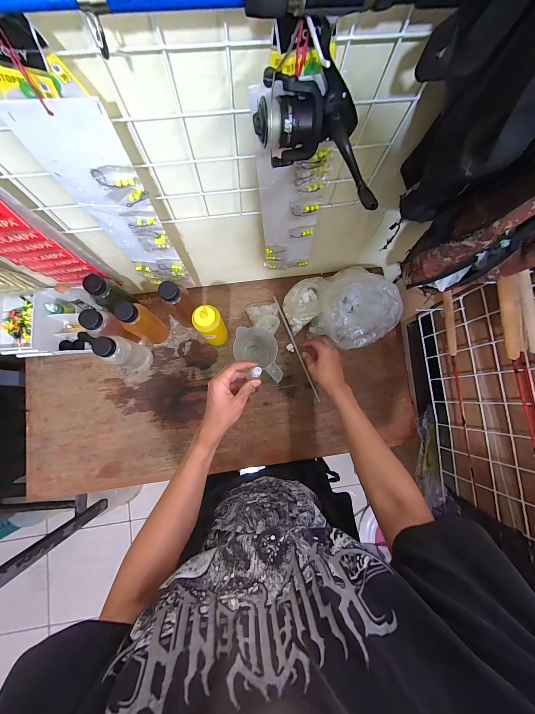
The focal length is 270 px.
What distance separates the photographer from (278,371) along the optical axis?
64.3cm

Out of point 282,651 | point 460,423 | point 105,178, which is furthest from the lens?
point 460,423

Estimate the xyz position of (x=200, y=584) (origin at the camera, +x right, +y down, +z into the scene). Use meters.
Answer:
(-0.072, 0.246, 0.291)

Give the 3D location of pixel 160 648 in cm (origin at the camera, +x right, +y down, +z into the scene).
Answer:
(-9.0, 24.3, 22.5)

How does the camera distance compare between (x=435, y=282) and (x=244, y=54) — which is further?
(x=435, y=282)

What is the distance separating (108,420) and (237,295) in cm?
46.8

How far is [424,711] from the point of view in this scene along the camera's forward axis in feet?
0.568

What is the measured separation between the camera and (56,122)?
0.268 metres

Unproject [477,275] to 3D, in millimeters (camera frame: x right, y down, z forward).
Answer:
(325, -126, 418)

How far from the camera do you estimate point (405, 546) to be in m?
0.322

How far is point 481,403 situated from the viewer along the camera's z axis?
1.879 ft

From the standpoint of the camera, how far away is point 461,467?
24.93 inches

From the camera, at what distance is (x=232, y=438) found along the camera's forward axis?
0.696 metres

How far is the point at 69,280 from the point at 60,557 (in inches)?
57.38

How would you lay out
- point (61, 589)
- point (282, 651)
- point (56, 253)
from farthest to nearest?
point (61, 589) > point (56, 253) > point (282, 651)

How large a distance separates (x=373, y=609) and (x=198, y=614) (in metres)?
0.158

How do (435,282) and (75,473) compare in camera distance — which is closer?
(435,282)

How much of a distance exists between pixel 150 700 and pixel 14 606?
5.528 feet

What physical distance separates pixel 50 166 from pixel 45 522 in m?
1.598

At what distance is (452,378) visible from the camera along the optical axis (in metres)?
0.655

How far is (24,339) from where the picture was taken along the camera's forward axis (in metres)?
0.626

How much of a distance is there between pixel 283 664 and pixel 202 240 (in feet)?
2.013

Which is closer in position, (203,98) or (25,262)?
(203,98)
